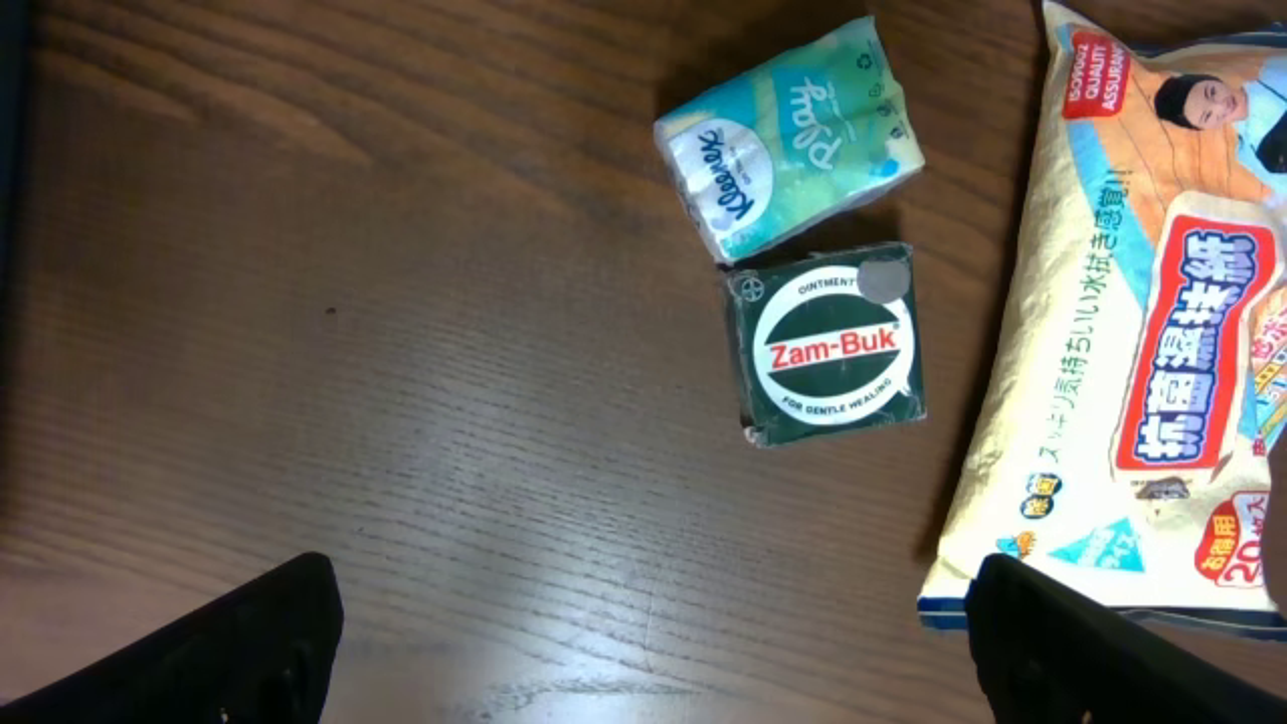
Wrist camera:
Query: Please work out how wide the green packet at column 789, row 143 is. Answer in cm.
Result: Around 5.1 cm.
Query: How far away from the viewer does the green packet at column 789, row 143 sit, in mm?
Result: Around 203 mm.
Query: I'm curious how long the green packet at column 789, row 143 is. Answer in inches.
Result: Around 3.0 in.
